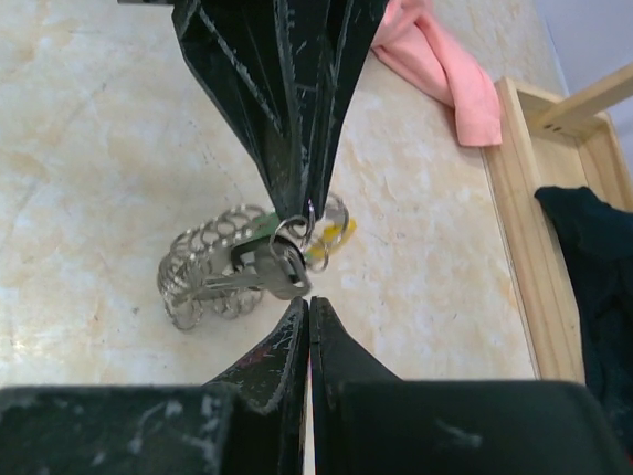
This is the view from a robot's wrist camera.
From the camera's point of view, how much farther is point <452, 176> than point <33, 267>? 21.6 cm.
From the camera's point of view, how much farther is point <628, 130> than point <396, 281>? 21.7 cm.
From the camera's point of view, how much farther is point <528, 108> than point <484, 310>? 9.3 cm.
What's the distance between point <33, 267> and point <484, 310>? 37.1 cm.
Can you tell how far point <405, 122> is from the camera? 44.0 cm.
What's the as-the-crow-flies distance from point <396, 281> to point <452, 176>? 15.2 cm.
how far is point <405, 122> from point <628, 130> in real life 37.2 cm.
